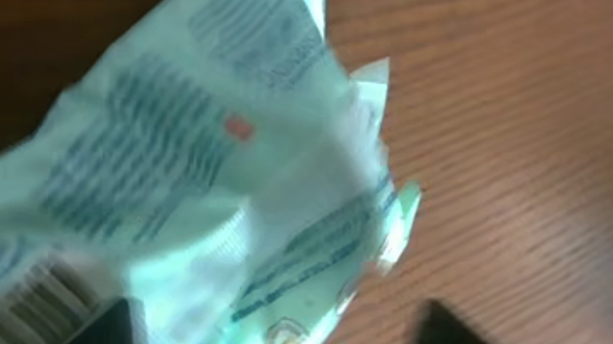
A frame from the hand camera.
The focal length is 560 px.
One person says the barcode is left of the pale green packet @ (x=192, y=197) in the camera view; another says right. Which word did the mistaken person use: left or right? -> right
From the camera's view, which side of the barcode faces away from the pale green packet @ (x=192, y=197), right or left, so a sideways reach there won't hit the pale green packet @ (x=192, y=197)? -> left
